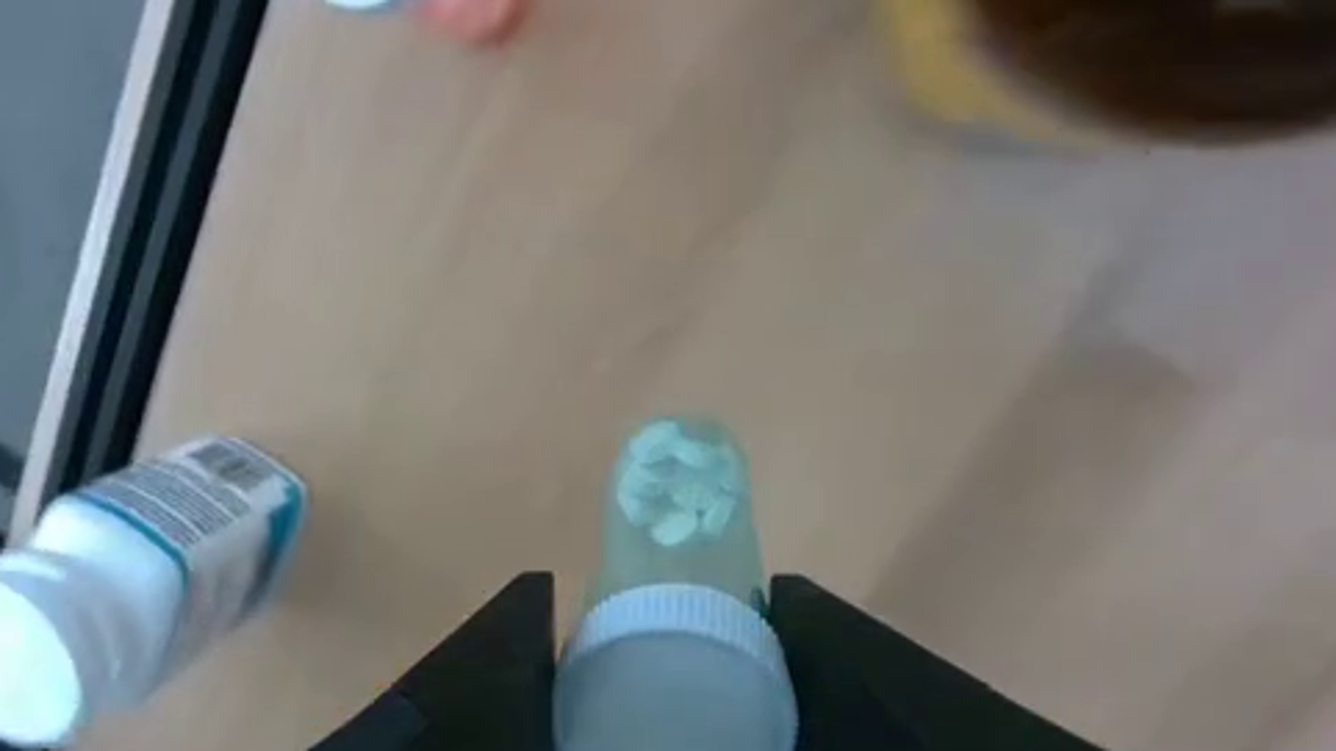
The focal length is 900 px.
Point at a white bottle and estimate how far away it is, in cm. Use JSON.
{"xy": [90, 611], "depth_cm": 18.5}
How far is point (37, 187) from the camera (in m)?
1.152
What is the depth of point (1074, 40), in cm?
17.8
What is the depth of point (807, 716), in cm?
8.8
